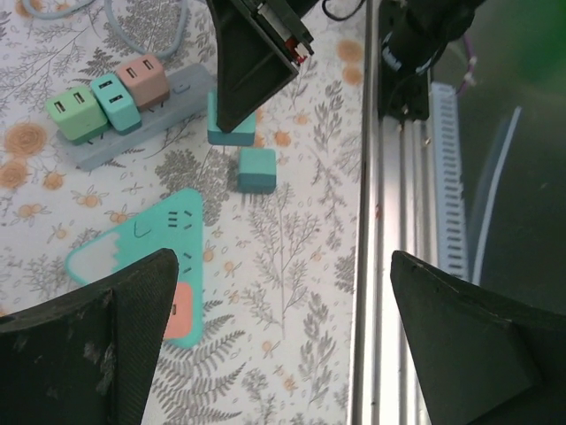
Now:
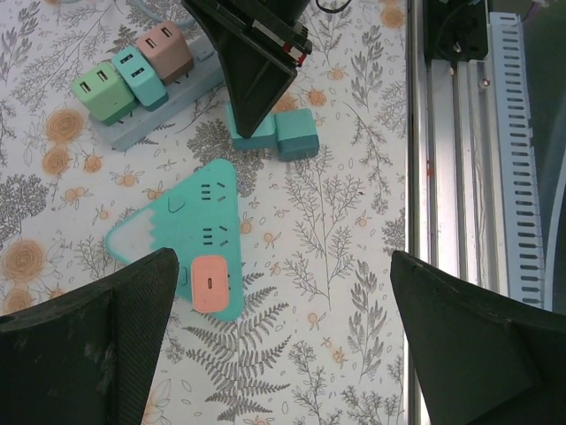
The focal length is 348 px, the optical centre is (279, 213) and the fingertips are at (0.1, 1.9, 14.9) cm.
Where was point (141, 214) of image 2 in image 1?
[105, 237]
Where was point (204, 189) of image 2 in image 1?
[171, 217]
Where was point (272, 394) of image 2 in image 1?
[223, 422]
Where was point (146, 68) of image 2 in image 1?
[124, 96]
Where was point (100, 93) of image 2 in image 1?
[75, 114]
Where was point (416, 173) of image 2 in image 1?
[367, 215]
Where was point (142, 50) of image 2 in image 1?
[122, 79]
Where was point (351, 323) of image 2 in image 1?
[302, 352]
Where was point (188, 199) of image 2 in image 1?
[155, 225]
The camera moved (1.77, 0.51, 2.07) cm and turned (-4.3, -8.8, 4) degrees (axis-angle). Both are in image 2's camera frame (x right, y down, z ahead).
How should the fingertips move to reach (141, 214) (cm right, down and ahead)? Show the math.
Match in image 1: (105, 237)
Lens distortion: small
Without the rotation = (105, 237) rotated by (4.3, 8.8, -4) degrees = (169, 220)
Disparity in x = 169 − 141 = 28 px
Pixels from centre = 169 − 279 = -110 px
Depth = (focal length × move right − pixels from centre × move ahead) / disparity = (348 × 1.77 − (-110) × 2.07) / 28 = (615.96 − (-227.7)) / 28 = 843.66 / 28 = 30.1 cm
Right of the camera ≈ -12.1 cm
Down from the camera ≈ 0.1 cm
From the fingertips = (right, down, depth) − fingertips = (-12.1, 0.1, 30.1) − (0.1, 1.9, 14.9) = (-12.2, -1.8, 15.2) cm
Between the fingers? no
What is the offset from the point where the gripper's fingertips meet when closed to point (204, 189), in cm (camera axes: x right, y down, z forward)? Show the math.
Match in image 1: (171, 217)
Lens distortion: small
Without the rotation = (171, 217) rotated by (4.3, 8.8, -4) degrees = (227, 197)
Disparity in x = 227 − 204 = 23 px
Pixels from centre = 227 − 279 = -52 px
Depth = (focal length × move right − pixels from centre × move ahead) / disparity = (348 × 1.77 − (-52) × 2.07) / 23 = (615.96 − (-107.64)) / 23 = 723.6 / 23 = 31.5 cm
Right of the camera = (x − centre x) × depth / focal length = (204 − 279) × 31.5 / 348 = -6.8 cm
Down from the camera = (y − centre y) × depth / focal length = (189 − 213) × 31.5 / 348 = -2.2 cm
From the fingertips = (right, down, depth) − fingertips = (-6.8, -2.2, 31.5) − (0.1, 1.9, 14.9) = (-6.9, -4.1, 16.6) cm
Between the fingers? no
